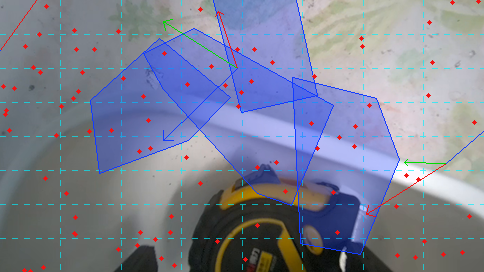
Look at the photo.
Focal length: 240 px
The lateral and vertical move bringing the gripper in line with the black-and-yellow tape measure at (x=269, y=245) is 0.007 metres right and 0.011 metres up.
